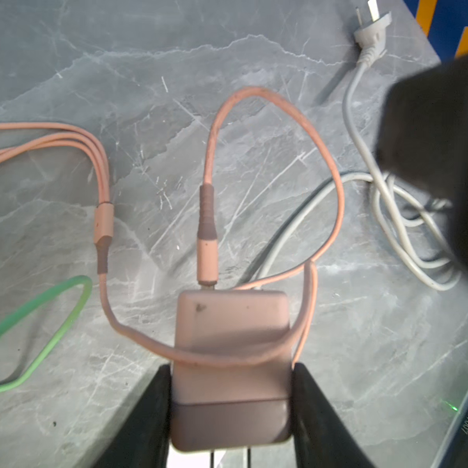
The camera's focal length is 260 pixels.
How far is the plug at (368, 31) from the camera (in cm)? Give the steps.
Real span ≈ 2.6 cm
Opposite edges: (356, 30), (385, 33)
Span in the image = √((385 - 356)² + (33 - 30)²) = 29 px
Distance = focal length · real span / span in the image = 260 · 2.6 / 29 = 23.3 cm
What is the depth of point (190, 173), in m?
0.205
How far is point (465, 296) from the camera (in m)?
0.287
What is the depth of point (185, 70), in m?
0.209
